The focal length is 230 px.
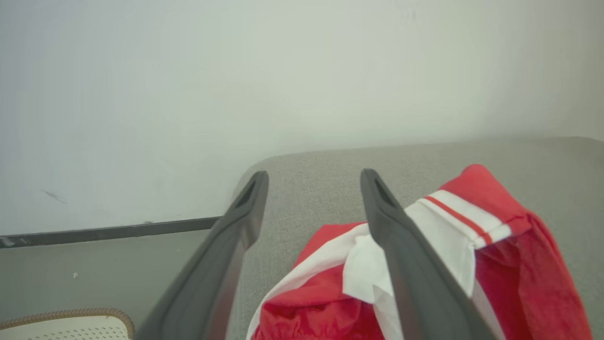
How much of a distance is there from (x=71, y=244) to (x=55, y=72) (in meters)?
0.482

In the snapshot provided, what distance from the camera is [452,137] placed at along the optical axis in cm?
62.2

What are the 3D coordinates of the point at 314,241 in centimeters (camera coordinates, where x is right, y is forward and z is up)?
(1.2, 22.8, -7.0)

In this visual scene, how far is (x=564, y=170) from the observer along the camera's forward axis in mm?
368

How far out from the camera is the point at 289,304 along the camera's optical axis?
165 millimetres

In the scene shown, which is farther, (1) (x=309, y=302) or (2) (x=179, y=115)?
(2) (x=179, y=115)

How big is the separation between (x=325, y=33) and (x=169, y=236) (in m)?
0.647

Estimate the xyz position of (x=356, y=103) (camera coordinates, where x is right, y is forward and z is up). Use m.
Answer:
(0.120, 0.522, 0.146)

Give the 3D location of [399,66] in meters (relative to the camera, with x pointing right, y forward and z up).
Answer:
(0.203, 0.484, 0.213)

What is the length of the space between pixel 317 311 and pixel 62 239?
2.637ft

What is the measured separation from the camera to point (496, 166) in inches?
14.76

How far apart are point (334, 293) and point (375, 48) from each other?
44.9 cm

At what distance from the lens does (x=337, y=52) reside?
45.0cm

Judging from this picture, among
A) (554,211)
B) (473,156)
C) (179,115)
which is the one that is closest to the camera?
(554,211)

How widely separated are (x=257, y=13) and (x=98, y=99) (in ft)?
1.110

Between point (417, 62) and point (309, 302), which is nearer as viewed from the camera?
point (309, 302)

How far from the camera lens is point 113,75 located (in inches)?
16.16

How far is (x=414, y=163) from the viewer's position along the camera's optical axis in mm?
384

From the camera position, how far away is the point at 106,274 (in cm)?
55.9

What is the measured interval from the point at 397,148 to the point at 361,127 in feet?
0.485

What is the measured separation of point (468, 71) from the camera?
1.679 ft

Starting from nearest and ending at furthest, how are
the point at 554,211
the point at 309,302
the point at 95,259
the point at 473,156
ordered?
the point at 309,302
the point at 554,211
the point at 473,156
the point at 95,259
